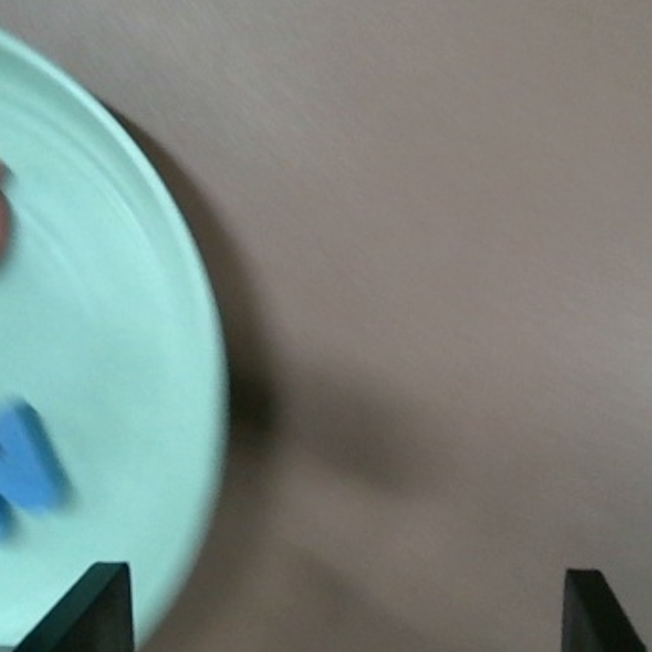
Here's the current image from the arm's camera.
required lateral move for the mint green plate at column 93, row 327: Left
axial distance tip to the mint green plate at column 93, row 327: 1.8 inches
